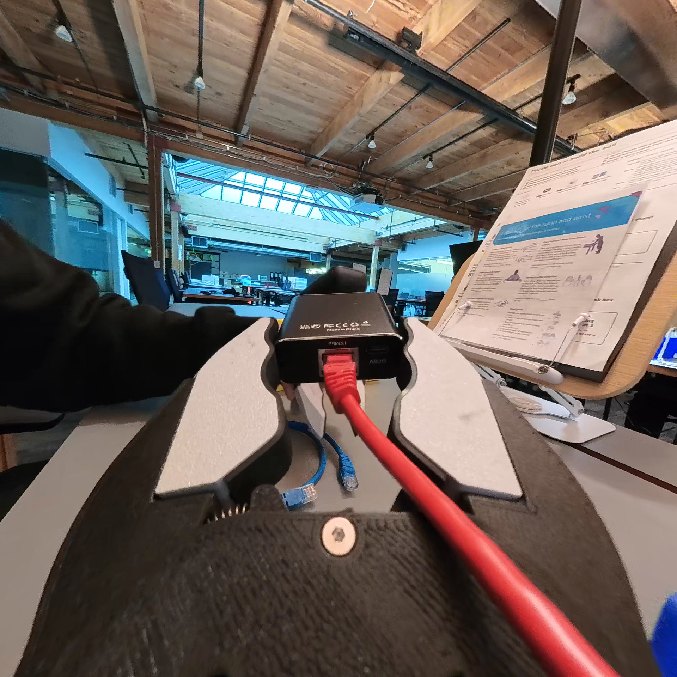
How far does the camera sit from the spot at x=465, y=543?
4.9 centimeters

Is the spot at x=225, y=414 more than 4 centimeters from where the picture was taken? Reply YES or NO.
YES

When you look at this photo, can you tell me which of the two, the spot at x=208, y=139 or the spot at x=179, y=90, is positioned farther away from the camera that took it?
the spot at x=208, y=139

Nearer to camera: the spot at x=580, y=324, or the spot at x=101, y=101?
the spot at x=580, y=324

